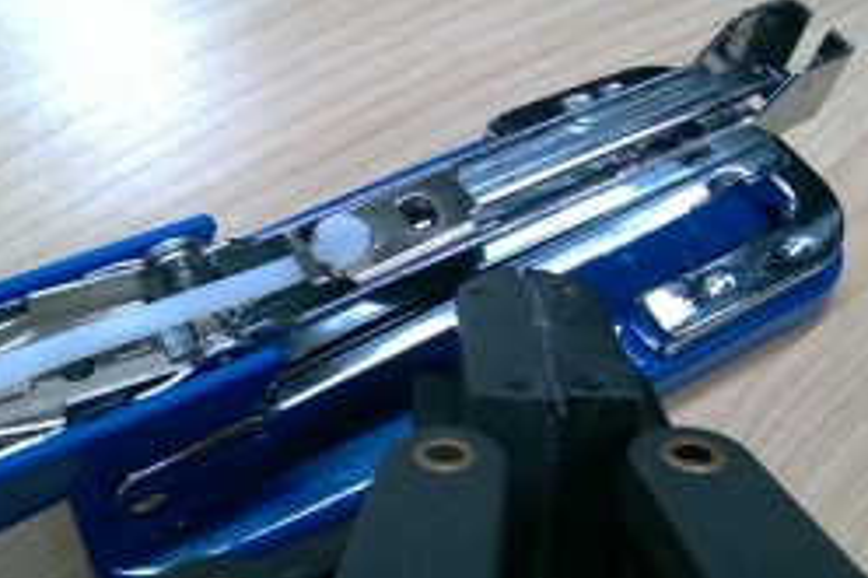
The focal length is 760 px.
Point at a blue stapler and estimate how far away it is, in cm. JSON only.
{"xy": [162, 383], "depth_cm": 8.6}
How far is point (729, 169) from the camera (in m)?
0.13
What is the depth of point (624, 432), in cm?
7.4
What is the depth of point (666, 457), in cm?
7.0
